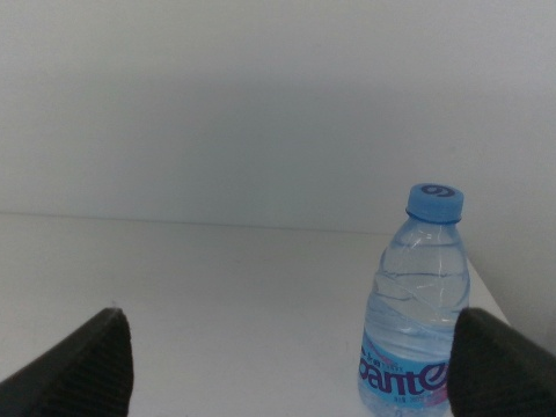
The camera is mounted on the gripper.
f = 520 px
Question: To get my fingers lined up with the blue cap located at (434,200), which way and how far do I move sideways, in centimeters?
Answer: right 9.3 cm

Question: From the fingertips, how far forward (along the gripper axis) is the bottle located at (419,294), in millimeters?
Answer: approximately 185 mm

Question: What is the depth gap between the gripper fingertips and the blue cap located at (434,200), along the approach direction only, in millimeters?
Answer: approximately 190 mm

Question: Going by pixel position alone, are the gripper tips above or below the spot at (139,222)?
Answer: below

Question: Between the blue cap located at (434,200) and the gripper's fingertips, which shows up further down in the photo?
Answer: the gripper's fingertips

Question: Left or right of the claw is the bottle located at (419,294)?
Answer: right

